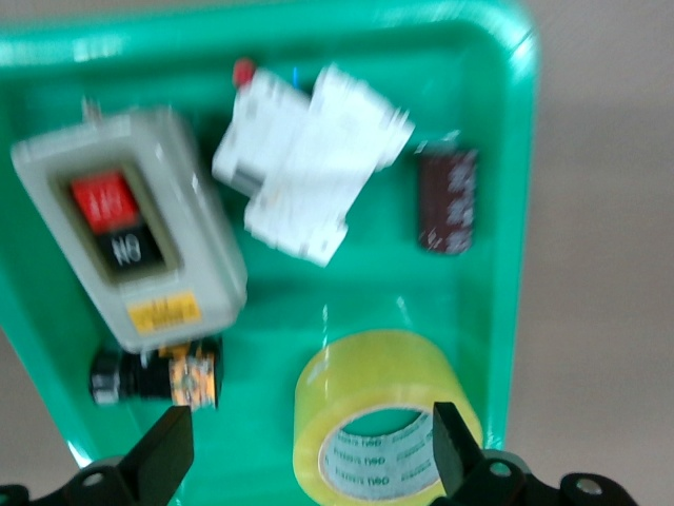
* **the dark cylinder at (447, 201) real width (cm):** 3
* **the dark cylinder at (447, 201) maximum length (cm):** 5
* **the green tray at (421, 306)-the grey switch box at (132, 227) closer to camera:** grey switch box
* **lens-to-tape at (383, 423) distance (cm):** 29
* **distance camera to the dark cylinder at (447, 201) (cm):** 20
